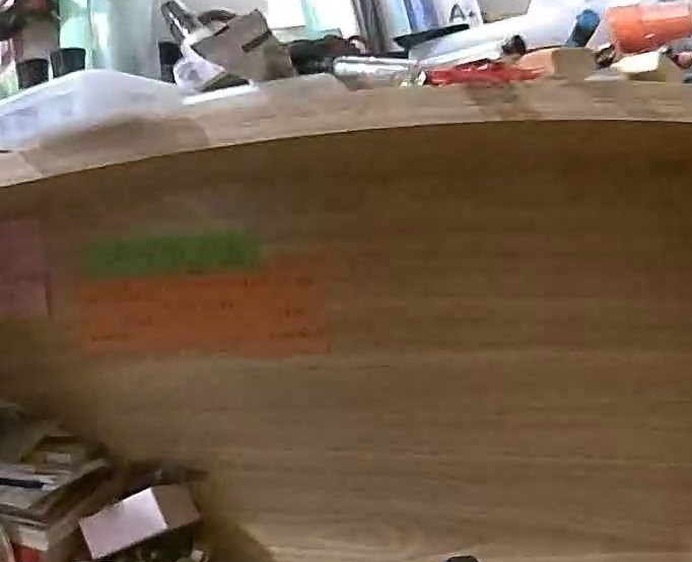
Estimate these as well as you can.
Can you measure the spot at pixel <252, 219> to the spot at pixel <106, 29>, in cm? 17.6
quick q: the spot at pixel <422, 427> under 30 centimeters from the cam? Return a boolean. false
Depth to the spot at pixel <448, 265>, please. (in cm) 44.4
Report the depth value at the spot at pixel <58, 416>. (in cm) 50.5
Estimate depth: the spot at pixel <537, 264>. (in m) 0.434
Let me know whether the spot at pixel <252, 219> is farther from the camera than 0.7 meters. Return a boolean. false
